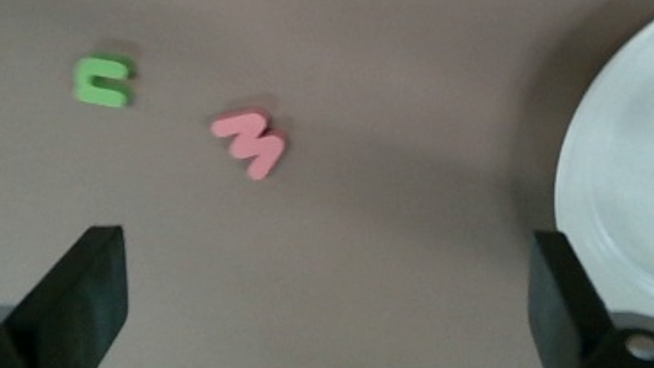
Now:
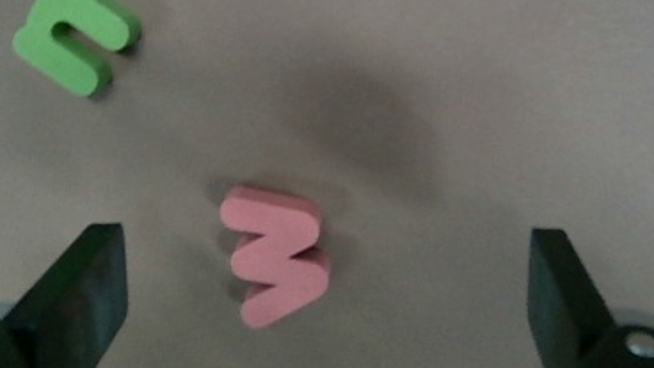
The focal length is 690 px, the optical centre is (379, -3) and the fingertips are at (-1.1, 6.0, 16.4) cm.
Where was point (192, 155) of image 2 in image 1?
[188, 110]
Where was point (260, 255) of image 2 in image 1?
[242, 143]
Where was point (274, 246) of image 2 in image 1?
[247, 136]
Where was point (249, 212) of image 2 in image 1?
[226, 125]
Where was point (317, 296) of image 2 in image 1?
[281, 151]
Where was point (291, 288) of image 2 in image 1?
[267, 152]
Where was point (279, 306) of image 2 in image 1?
[266, 164]
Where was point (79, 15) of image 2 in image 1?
[98, 69]
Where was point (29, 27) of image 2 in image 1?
[79, 85]
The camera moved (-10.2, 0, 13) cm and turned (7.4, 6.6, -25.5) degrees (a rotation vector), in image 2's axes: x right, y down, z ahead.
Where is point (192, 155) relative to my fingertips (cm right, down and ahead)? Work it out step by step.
In image 1: (188, 110)
Lens distortion: small
Without the rotation = (188, 110) rotated by (-7.4, -6.6, 25.5) degrees = (43, 89)
Parallax in x = 43 - 192 = -149 px
Pixels from centre = 43 - 379 = -336 px
Depth = (focal length * move right - pixels from centre * move ahead) / parallax = (690 * (-10.2) - (-336) * 13) / (-149) = (-7038 - (-4368)) / (-149) = -2670 / (-149) = 17.9 cm
Right of the camera = (x - centre x) * depth / focal length = (192 - 379) * 17.9 / 690 = -4.9 cm
Down from the camera = (y - centre y) * depth / focal length = (155 - (-3)) * 17.9 / 690 = 4.1 cm
Offset = (right, down, depth) - fingertips = (-4.9, 4.1, 17.9) - (-1.1, 6.0, 16.4) = (-3.8, -1.9, 1.5) cm
Is that point where the fingertips would close? no
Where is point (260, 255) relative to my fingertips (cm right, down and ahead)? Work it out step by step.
In image 1: (242, 143)
Lens distortion: small
Without the rotation = (242, 143) rotated by (-7.4, -6.6, 25.5) degrees = (80, 146)
Parallax in x = 80 - 260 = -180 px
Pixels from centre = 80 - 379 = -299 px
Depth = (focal length * move right - pixels from centre * move ahead) / parallax = (690 * (-10.2) - (-299) * 13) / (-180) = (-7038 - (-3887)) / (-180) = -3151 / (-180) = 17.5 cm
Right of the camera = (x - centre x) * depth / focal length = (260 - 379) * 17.5 / 690 = -3.0 cm
Down from the camera = (y - centre y) * depth / focal length = (255 - (-3)) * 17.5 / 690 = 6.5 cm
Offset = (right, down, depth) - fingertips = (-3.0, 6.5, 17.5) - (-1.1, 6.0, 16.4) = (-1.9, 0.5, 1.1) cm
Is that point where the fingertips would close? maybe
